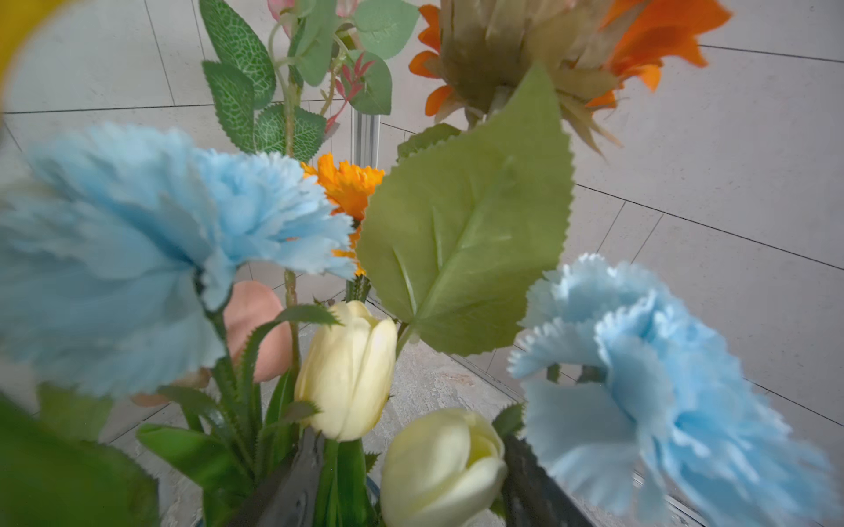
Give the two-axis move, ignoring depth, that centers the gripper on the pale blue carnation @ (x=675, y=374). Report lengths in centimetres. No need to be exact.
right by 5 cm, then up by 5 cm

